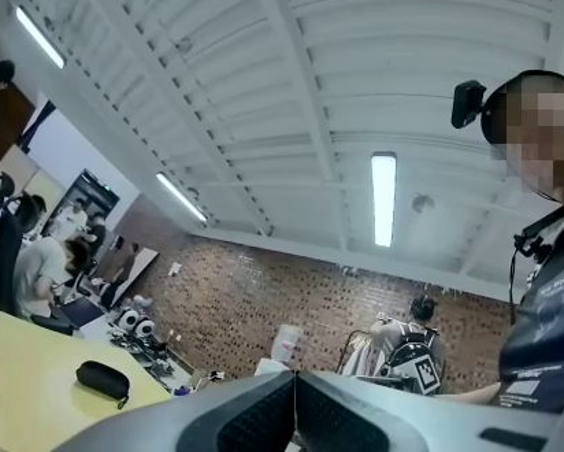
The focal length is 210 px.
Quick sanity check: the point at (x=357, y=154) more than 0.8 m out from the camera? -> Yes
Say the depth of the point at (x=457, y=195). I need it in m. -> 1.74 m
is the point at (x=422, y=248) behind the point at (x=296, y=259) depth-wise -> No
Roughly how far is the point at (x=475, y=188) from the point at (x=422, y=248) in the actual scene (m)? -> 1.23 m
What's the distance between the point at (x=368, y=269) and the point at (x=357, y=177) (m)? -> 1.32 m
